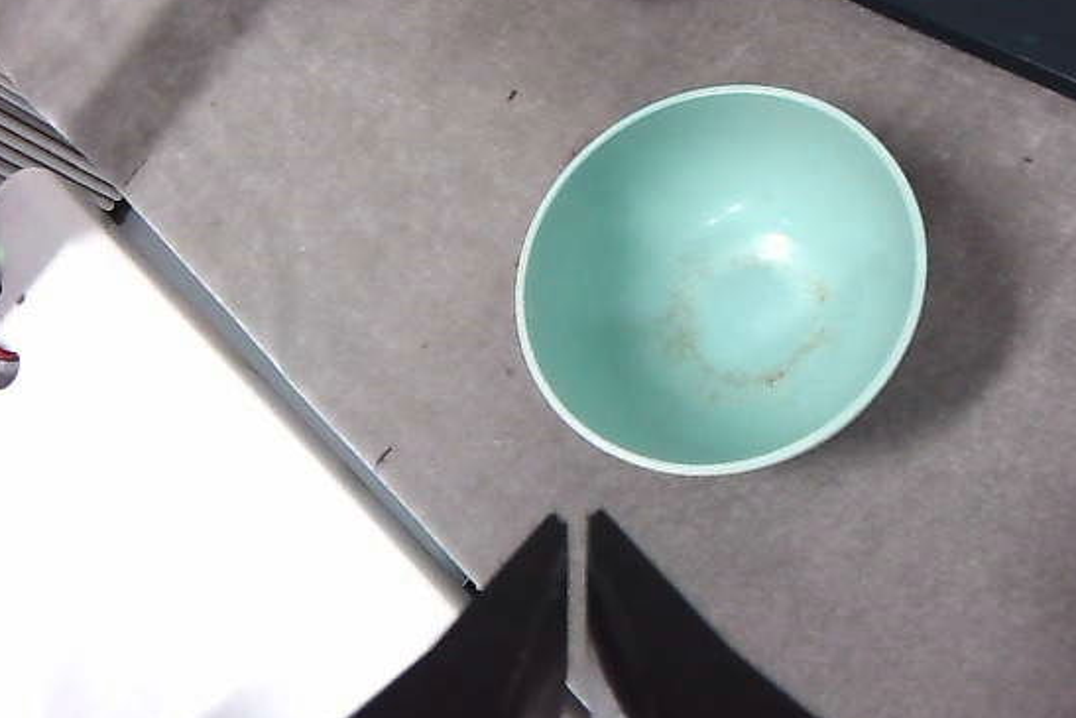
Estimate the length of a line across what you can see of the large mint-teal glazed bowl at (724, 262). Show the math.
True span ≈ 12.2 cm
Edges: (518, 279), (923, 279)
Apparent span = 923 - 518 = 405 px
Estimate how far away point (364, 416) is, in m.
0.354
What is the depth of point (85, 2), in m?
0.514
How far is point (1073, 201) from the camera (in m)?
0.278
